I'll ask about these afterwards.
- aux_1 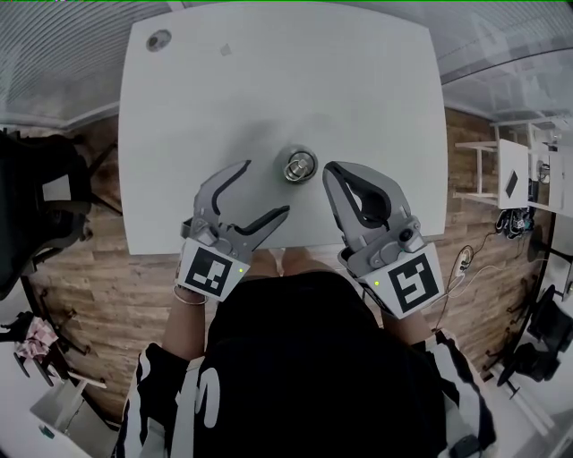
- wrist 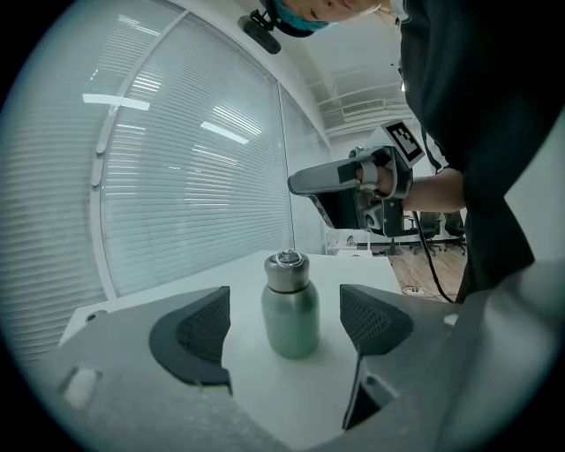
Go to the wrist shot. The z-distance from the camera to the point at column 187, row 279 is 40.1 centimetres.
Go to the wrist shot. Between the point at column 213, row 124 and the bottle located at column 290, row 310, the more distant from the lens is the point at column 213, row 124.
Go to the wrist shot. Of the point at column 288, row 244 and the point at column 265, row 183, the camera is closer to the point at column 265, row 183.
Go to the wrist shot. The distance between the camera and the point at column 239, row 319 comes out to 22.4 centimetres.
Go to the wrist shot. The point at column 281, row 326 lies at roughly 13.3 centimetres from the camera.
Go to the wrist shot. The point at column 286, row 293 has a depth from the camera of 13.6 centimetres.
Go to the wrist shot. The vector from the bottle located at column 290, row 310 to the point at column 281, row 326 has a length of 2.5 centimetres.
